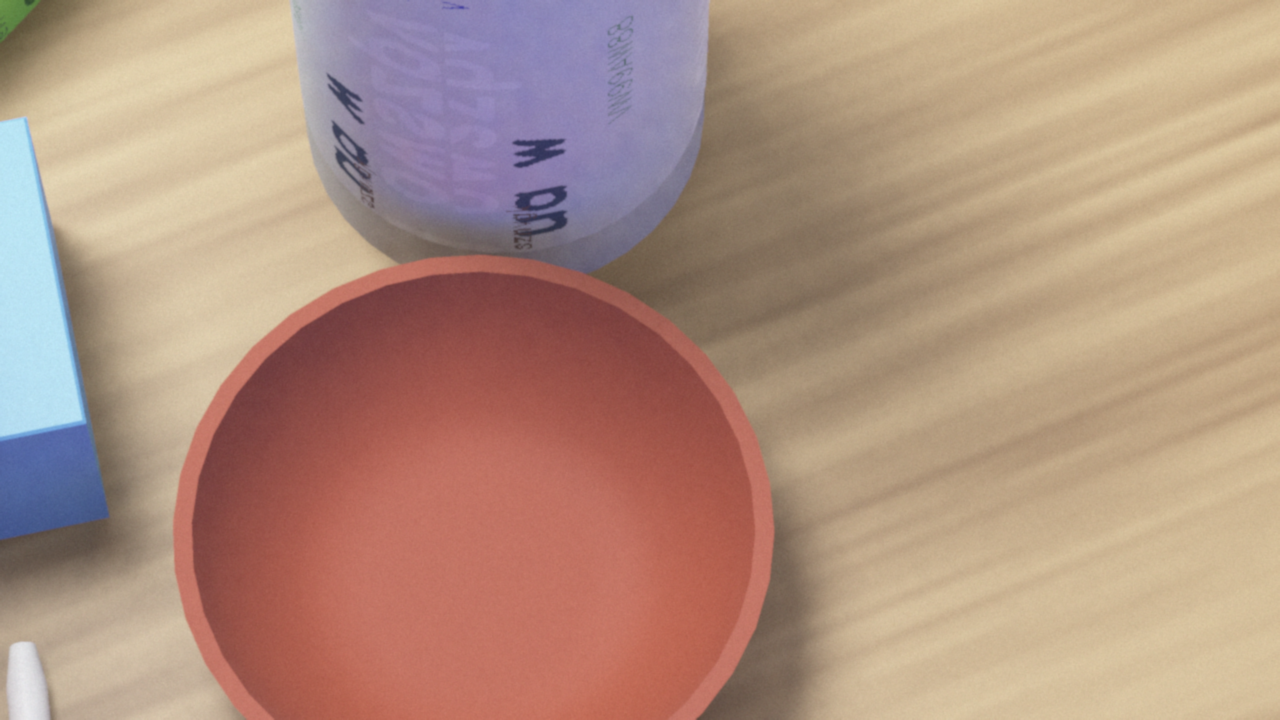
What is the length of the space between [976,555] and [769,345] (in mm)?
51

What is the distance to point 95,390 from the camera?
81.3cm

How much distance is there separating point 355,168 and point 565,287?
41 millimetres

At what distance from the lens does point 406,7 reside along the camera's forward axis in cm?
73.4

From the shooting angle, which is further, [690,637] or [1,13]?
[1,13]

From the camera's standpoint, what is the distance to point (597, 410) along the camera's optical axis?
80.1cm

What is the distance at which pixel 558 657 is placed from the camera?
2.593ft

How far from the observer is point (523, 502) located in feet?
2.629

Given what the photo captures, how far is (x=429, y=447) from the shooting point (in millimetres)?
805

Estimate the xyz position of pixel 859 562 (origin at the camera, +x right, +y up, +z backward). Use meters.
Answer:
(0.036, -0.033, -0.802)

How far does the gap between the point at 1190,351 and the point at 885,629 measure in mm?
72

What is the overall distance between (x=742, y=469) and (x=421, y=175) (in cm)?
7.0

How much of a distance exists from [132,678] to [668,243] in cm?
11.7

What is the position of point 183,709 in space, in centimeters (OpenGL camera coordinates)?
(-7.4, -5.7, -79.1)

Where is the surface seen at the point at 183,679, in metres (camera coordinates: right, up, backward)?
(-0.074, -0.052, -0.793)

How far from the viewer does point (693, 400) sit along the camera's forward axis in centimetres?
78.7

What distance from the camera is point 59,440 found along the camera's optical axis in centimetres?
77.1

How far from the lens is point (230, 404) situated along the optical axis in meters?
0.781

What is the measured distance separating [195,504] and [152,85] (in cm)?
9.5
